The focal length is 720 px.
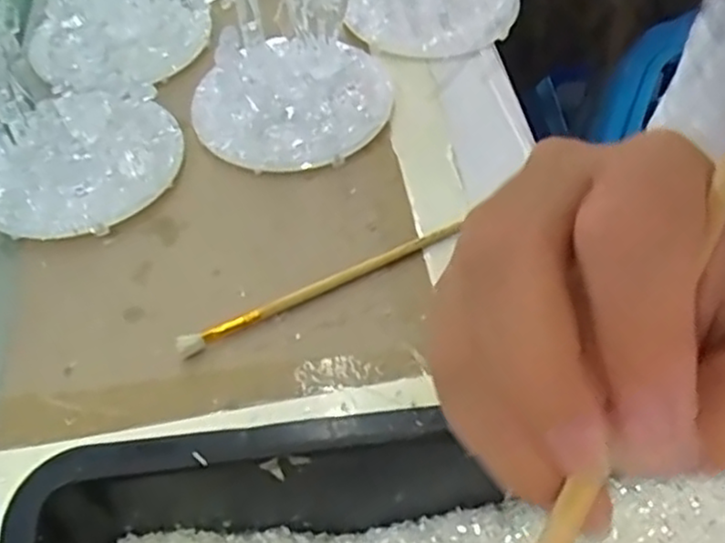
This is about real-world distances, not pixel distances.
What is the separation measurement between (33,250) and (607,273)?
36.8cm

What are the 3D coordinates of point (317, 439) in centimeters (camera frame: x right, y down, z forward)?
(-1.5, 5.6, 24.1)

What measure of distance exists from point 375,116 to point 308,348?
171 mm

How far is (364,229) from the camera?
41.8cm

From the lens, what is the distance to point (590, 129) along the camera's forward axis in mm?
1068

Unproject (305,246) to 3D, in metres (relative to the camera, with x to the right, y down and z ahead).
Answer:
(-0.033, -0.014, 0.413)

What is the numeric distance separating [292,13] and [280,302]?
0.201 meters

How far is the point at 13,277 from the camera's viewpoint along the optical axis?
1.342ft

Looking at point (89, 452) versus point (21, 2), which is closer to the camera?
point (89, 452)

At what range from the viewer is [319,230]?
0.420 meters

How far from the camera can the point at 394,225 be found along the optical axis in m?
0.417

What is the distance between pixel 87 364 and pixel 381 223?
0.579ft

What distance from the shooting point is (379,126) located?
0.460 metres

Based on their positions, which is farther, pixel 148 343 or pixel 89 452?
pixel 148 343

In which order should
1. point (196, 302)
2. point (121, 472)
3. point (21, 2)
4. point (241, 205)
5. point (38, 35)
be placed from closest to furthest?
point (121, 472) → point (196, 302) → point (241, 205) → point (38, 35) → point (21, 2)

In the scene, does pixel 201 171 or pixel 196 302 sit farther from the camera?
pixel 201 171

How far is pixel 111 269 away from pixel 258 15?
18.6cm

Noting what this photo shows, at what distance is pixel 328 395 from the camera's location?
1.154ft

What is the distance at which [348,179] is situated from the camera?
17.44 inches

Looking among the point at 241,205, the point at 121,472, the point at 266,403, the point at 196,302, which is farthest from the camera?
the point at 241,205

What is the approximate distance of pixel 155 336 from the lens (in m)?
0.379

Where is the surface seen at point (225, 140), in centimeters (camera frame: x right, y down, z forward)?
(-8.6, -8.2, 45.4)

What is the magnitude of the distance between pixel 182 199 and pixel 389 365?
6.74 inches
